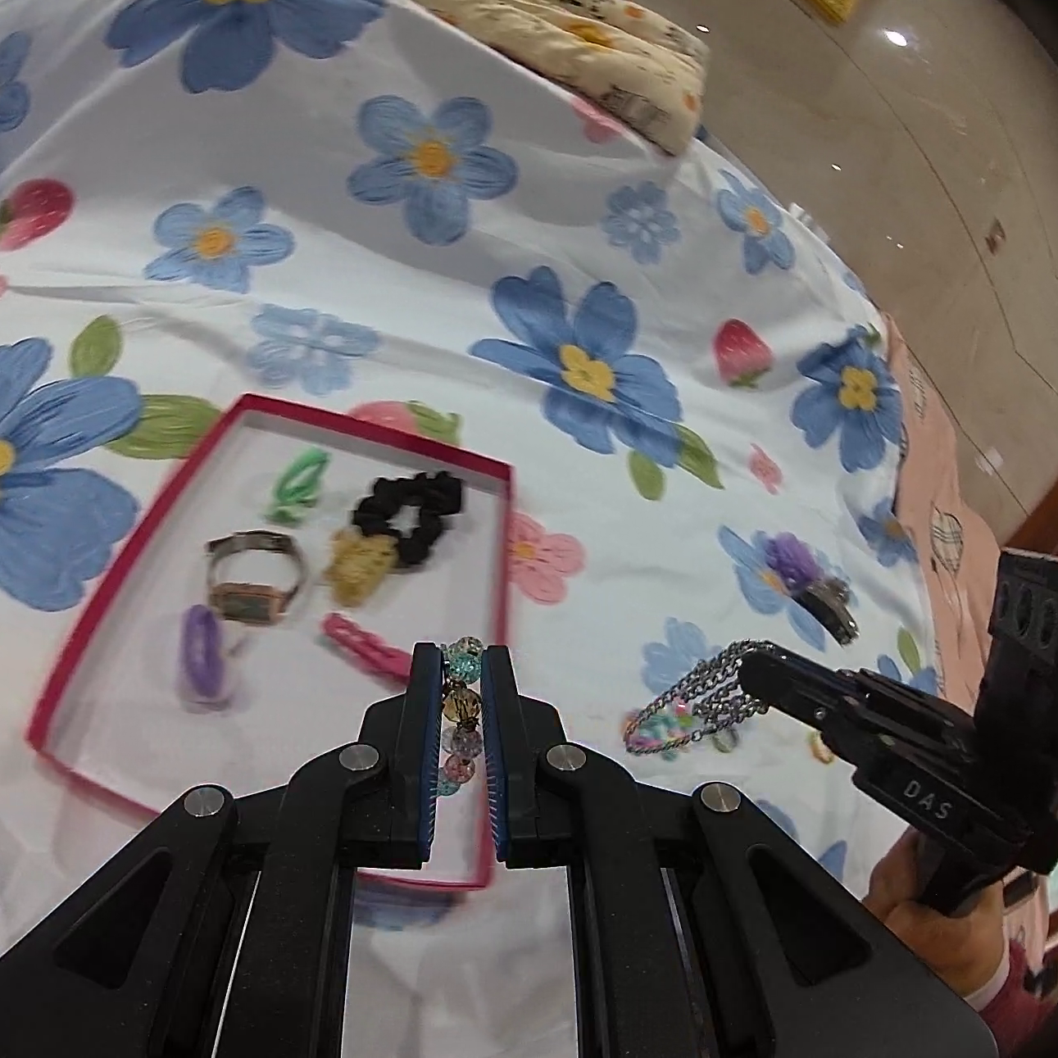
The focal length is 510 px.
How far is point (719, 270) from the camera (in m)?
0.559
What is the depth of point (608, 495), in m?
0.428
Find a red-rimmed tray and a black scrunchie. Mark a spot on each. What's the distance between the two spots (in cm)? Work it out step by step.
Red-rimmed tray: at (111, 719), depth ≈ 18.7 cm
Black scrunchie: at (438, 497), depth ≈ 32.5 cm
Difference across the image ≈ 18.8 cm
Depth difference = 32.5 − 18.7 = 13.8 cm
Straight-line distance = √(difference across the image² + depth difference²) = √(18.8² + 13.8²) = 23.3 cm
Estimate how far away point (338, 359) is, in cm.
41.3
